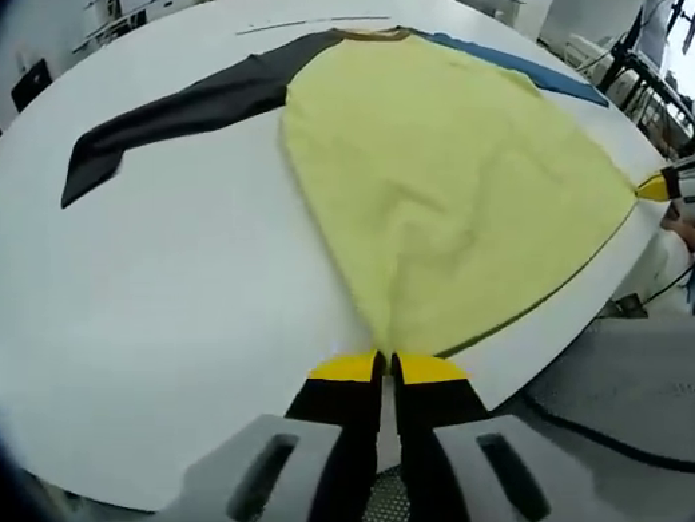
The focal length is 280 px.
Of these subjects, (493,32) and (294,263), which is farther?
(493,32)

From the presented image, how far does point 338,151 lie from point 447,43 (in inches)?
13.24

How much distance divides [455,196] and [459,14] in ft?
2.320

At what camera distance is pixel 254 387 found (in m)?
0.129

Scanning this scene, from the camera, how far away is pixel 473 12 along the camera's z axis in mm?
536

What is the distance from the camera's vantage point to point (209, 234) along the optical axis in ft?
0.546

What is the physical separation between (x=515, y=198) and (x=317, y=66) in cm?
24.9

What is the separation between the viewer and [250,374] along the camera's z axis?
0.432 ft

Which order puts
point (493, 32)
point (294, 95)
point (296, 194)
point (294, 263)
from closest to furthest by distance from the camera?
point (294, 263), point (296, 194), point (294, 95), point (493, 32)

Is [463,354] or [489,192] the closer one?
[463,354]

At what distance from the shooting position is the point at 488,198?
7.25 inches

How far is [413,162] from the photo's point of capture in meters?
0.194

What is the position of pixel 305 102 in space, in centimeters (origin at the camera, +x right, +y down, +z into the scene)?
(-4.1, -13.9, 22.2)

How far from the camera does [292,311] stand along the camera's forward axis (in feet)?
0.485

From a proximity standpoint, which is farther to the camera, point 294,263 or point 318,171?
point 318,171

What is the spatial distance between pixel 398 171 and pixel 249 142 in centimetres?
12.2

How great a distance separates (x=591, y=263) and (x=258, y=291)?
0.797ft

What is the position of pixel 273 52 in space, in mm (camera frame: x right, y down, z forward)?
(-107, -263, 285)

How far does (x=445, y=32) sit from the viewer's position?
37.5 cm

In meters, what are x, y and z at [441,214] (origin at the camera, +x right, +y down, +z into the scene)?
(0.061, -0.029, 0.174)

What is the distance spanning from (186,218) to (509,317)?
21.8 centimetres

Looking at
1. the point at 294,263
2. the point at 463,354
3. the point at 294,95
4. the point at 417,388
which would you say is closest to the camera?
the point at 417,388

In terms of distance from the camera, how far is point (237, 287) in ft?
0.499
